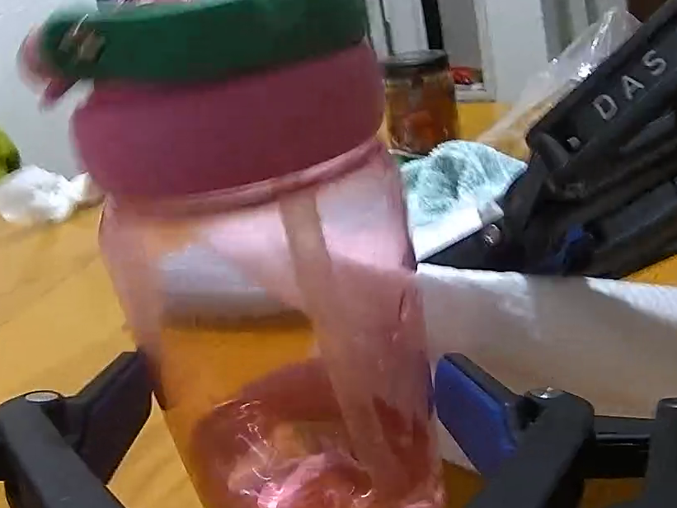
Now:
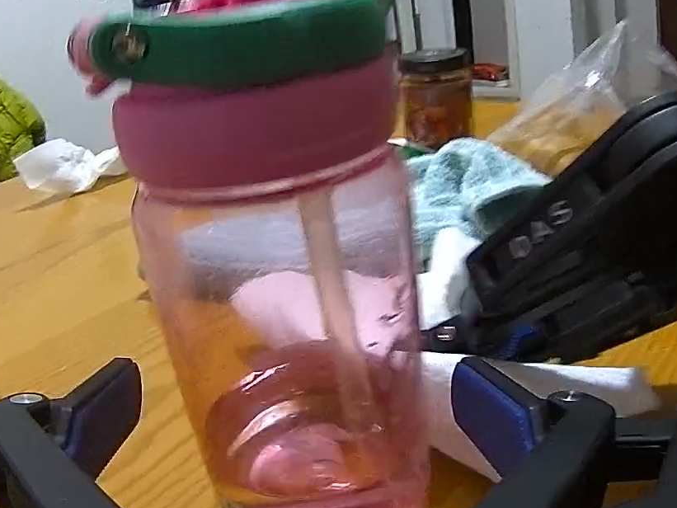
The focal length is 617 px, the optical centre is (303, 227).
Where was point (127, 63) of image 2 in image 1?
[83, 60]
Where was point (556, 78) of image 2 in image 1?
[542, 76]
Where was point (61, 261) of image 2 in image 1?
[40, 294]
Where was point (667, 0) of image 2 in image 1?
out of view
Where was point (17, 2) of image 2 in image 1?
out of view
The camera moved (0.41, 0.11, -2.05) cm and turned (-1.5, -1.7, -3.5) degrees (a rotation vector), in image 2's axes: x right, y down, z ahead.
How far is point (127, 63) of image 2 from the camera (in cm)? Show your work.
In image 1: (83, 60)
Lens distortion: too large to triangulate
Estimated depth ~ 12.1 cm
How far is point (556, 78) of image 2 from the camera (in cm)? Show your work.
In image 1: (542, 76)
Lens distortion: too large to triangulate
Estimated depth ~ 39.7 cm
